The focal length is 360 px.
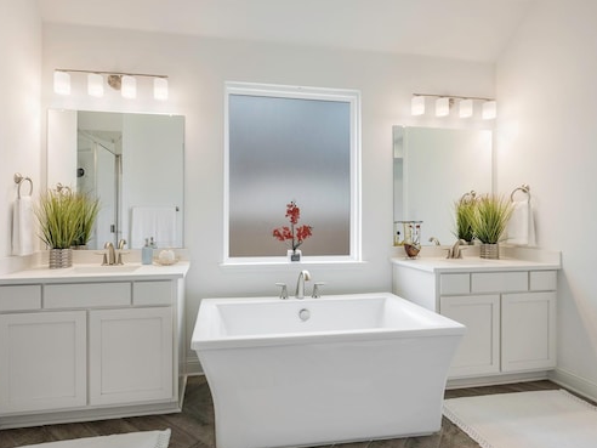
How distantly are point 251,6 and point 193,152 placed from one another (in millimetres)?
1133

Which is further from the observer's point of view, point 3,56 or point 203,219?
point 203,219

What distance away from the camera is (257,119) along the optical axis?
3.06 meters

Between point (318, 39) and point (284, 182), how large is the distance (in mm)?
1162

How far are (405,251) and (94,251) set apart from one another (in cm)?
242

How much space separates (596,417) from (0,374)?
3459mm

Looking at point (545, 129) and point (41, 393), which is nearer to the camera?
point (41, 393)

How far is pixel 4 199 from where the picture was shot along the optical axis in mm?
2023

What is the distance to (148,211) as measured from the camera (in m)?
2.63

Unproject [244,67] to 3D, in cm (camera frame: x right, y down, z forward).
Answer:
(-43, -122, 278)

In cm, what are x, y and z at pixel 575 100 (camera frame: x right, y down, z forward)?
(191, -86, 271)

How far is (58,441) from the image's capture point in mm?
1863

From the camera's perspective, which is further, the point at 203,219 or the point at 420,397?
the point at 203,219

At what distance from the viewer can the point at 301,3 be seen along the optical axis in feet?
8.63

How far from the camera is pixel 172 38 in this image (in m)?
2.64

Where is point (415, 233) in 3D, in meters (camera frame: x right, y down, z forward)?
(0.98, 0.08, 3.19)

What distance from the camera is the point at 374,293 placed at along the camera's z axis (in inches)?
118

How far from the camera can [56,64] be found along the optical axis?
2457 mm

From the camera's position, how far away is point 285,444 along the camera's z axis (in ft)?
6.15

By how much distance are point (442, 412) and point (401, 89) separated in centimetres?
242

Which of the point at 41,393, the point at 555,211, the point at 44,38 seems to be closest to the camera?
the point at 41,393

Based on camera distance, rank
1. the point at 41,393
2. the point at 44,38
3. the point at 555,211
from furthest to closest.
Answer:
the point at 555,211
the point at 44,38
the point at 41,393

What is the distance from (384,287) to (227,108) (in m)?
1.93
